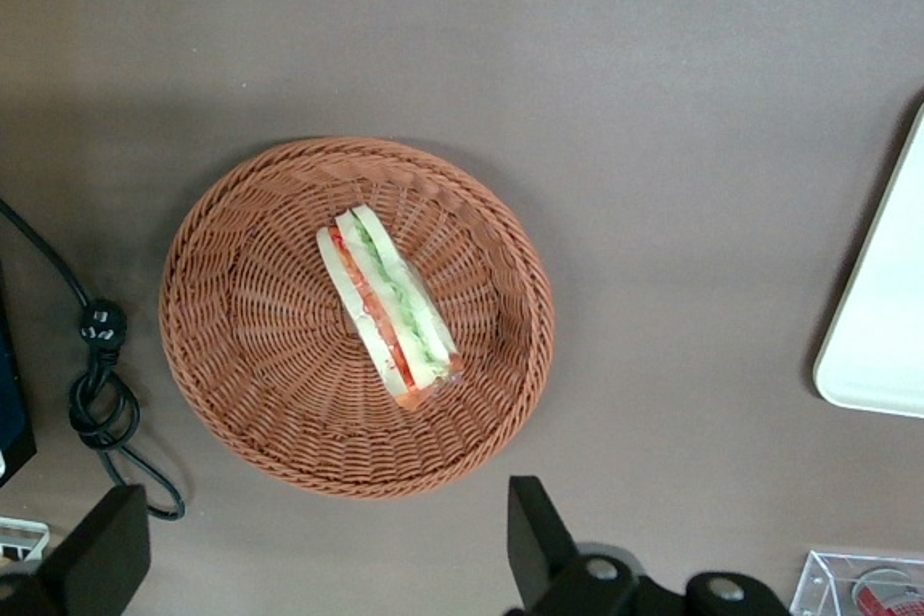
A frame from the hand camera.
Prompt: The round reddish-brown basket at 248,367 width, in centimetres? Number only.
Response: 28.9

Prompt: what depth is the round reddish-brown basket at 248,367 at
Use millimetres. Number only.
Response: 522

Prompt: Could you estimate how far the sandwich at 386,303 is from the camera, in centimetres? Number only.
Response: 41.2

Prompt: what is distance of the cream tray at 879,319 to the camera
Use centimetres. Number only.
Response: 49.0

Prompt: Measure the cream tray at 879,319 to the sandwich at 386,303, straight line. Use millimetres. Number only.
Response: 395

